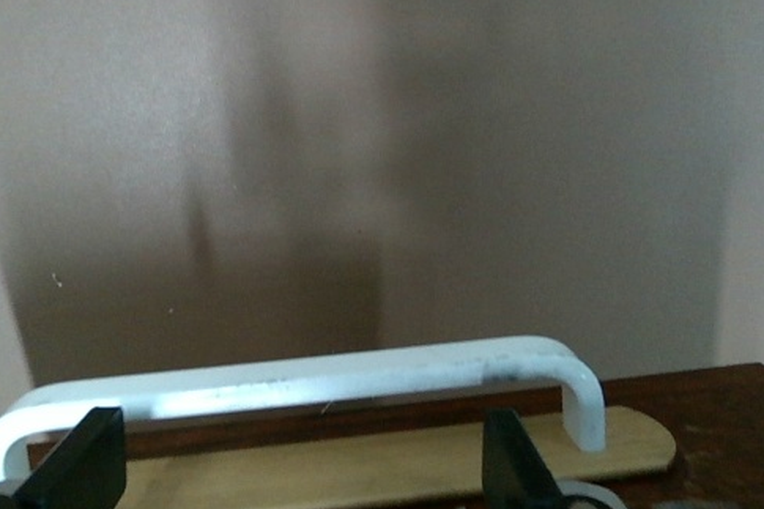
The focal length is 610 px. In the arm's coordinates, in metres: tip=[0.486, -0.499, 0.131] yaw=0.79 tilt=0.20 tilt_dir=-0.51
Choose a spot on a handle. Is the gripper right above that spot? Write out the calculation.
Handle: at (293, 383)
Going straight down, the gripper lands at: (305, 412)
Error right in the image ≈ -0.003 m
Error up in the image ≈ 0.008 m
Image right, in the arm's axes = (cos(yaw), sin(yaw)) = (cos(0.79), sin(0.79)) = (0.704, 0.710)
Image up, in the arm's axes = (-sin(yaw), cos(yaw)) = (-0.710, 0.704)
Move = error right × image right + error up × image up = -0.003 × (0.704, 0.710) + 0.008 × (-0.710, 0.704) = (-0.008, 0.004) m
Target = tip + move = (0.486, -0.499) + (-0.008, 0.004) = (0.478, -0.495) m
Length of the move = √((-0.008)² + 0.004²) = 0.009 m
Lined up (within 0.02 m)? 0.009 < 0.02, so yes
